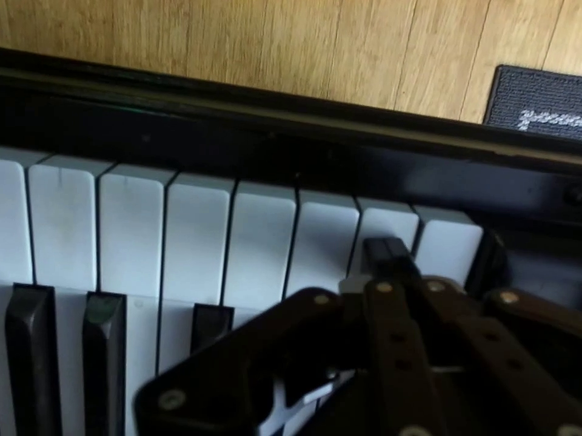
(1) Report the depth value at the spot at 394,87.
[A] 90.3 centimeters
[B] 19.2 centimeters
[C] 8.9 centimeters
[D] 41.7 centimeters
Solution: A
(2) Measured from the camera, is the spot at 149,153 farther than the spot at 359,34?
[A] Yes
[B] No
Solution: B
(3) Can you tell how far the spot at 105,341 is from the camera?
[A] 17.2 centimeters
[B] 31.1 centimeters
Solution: A
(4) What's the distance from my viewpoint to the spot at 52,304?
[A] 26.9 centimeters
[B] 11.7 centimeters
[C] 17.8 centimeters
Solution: C
